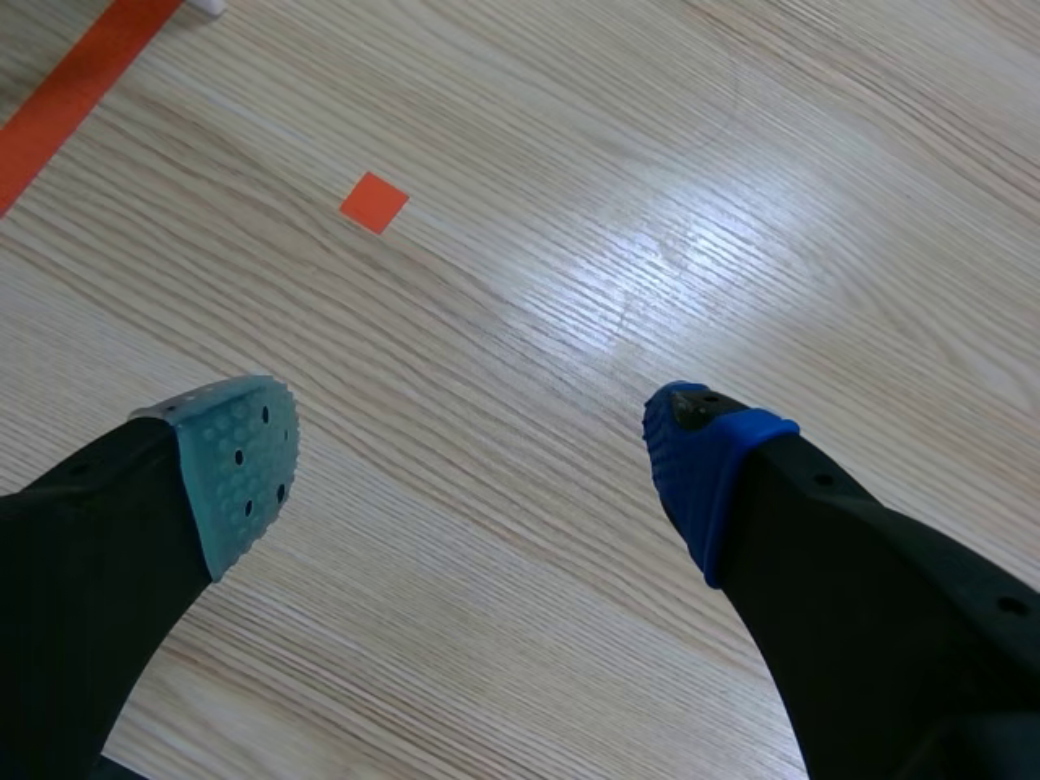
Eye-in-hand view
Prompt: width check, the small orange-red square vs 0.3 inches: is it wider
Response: yes

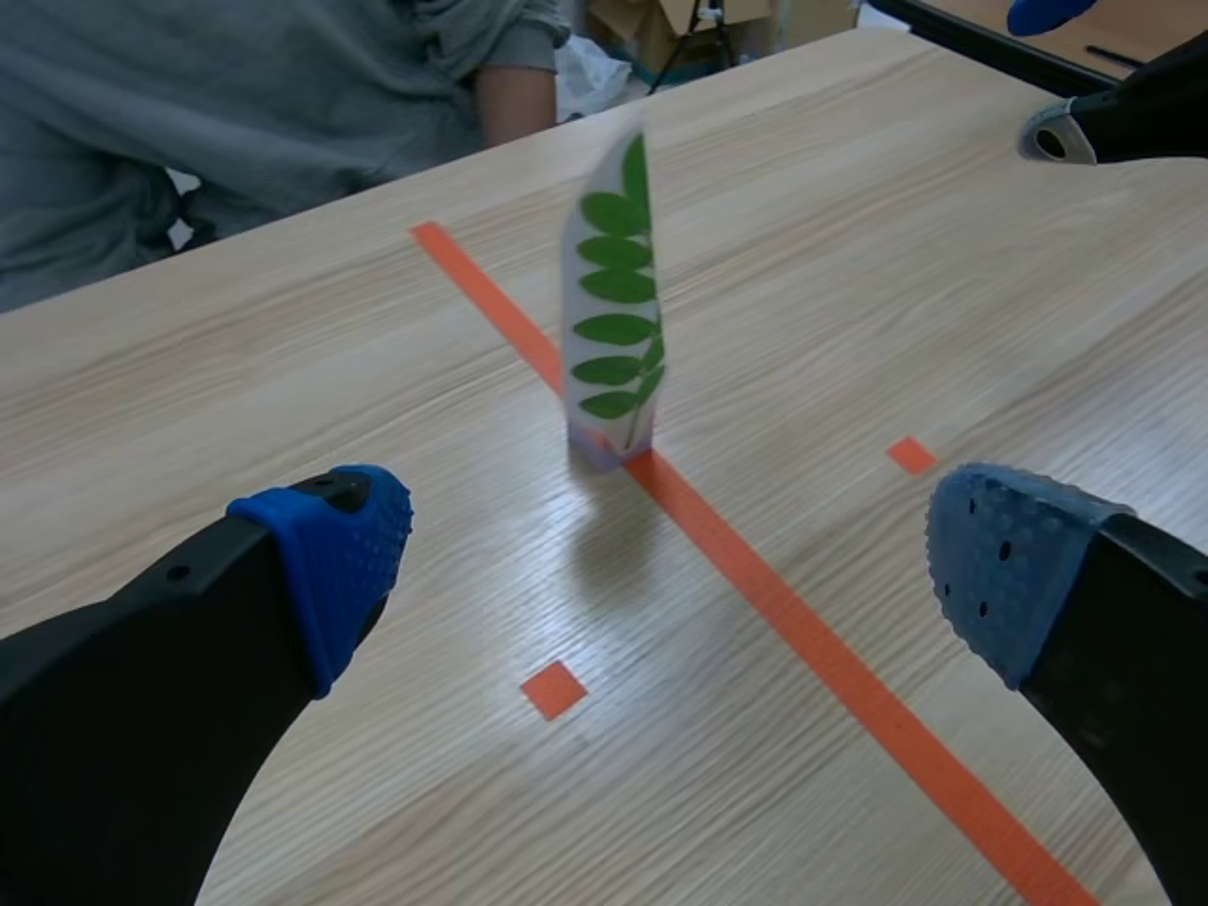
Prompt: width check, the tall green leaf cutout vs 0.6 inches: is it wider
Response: yes

